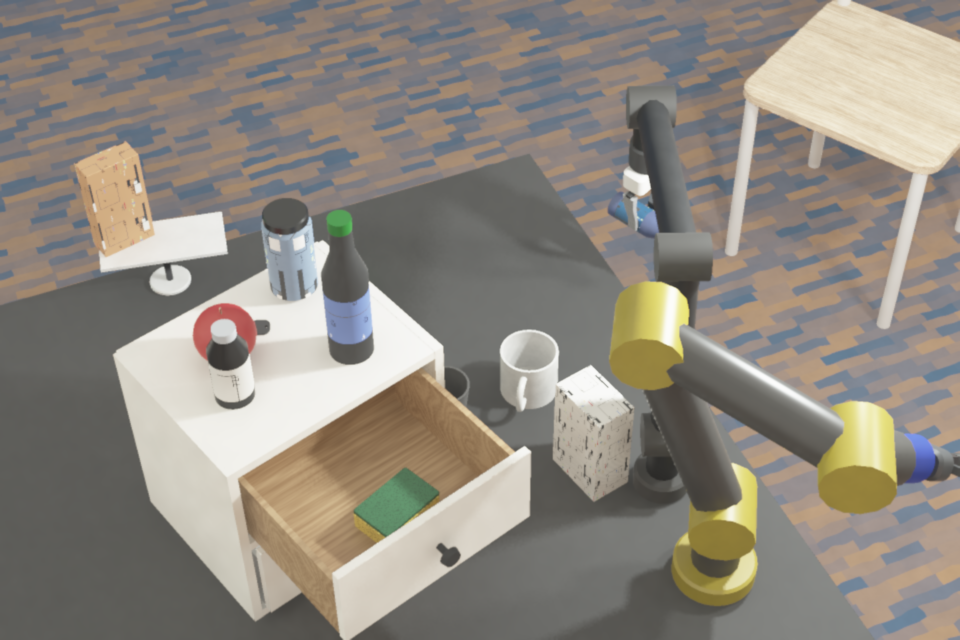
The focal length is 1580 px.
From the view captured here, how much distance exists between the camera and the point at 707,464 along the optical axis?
2002 millimetres

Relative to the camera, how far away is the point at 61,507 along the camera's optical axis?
230.3 centimetres

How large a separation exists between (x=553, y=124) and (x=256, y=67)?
2.605 ft

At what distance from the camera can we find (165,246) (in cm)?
255.1

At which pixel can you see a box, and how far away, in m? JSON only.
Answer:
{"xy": [592, 432], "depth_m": 2.205}

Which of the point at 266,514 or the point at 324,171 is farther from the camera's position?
the point at 324,171

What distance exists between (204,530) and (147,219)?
617 millimetres

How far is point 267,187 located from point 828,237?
1.309 meters

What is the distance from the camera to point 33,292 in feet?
11.479

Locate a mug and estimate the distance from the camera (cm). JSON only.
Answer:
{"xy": [529, 369], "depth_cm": 248.0}

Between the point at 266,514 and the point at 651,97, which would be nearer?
the point at 266,514

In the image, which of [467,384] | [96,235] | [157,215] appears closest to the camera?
[467,384]

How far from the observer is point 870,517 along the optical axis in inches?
119.88

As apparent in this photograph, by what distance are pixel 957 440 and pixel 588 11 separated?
5.386ft

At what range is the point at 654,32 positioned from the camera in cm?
416.0

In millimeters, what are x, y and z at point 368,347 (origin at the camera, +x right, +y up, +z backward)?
(-145, -36, -2061)

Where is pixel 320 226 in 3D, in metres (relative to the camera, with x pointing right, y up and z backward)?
(-0.275, 0.161, -2.723)

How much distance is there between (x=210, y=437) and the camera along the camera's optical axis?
1.983 meters

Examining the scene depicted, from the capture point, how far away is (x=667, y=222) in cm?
207.0
